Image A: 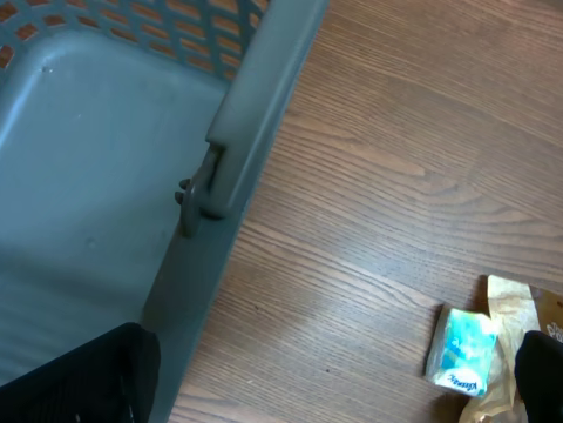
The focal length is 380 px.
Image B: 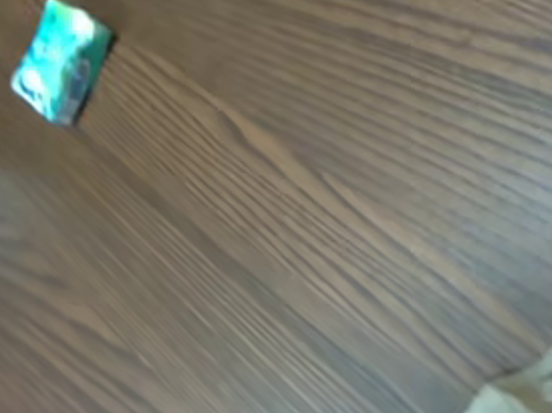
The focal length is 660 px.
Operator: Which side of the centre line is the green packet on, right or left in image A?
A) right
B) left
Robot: A) right
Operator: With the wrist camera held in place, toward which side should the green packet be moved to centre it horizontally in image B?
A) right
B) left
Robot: A) right
